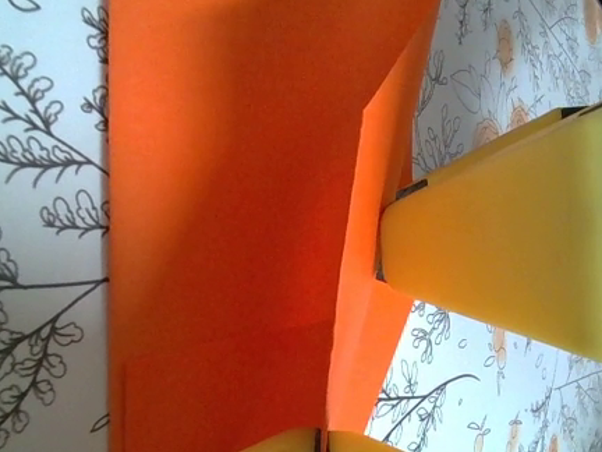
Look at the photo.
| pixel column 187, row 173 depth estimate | 0.094 meters |
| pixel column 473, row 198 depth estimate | 0.083 meters |
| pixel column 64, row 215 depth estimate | 0.078 meters |
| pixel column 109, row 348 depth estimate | 0.082 meters |
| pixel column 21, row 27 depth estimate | 0.075 meters |
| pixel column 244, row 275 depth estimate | 0.102 meters |
